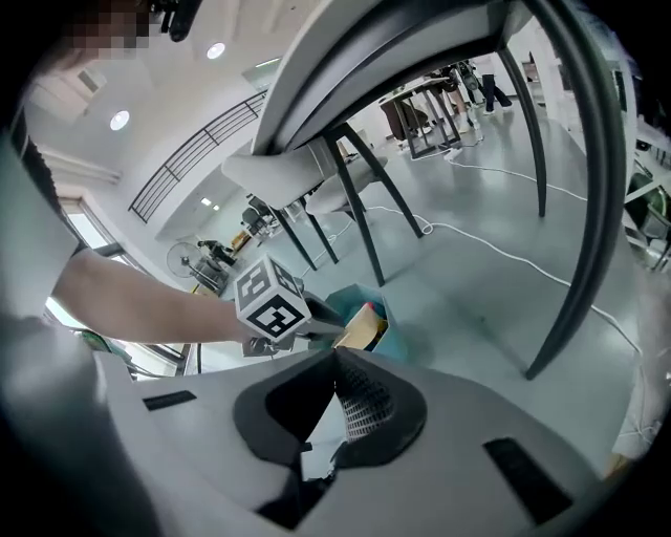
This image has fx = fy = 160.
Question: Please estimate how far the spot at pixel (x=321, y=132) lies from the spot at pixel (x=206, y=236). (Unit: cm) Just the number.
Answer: 888.1

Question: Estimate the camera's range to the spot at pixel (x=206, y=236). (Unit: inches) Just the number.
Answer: 252.3

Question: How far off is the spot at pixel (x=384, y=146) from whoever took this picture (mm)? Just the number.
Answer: 3108

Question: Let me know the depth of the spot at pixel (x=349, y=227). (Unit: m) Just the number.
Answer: 1.301

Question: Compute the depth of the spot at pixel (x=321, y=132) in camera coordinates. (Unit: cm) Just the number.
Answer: 36.0

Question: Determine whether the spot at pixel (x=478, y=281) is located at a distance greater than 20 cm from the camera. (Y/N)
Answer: Y.

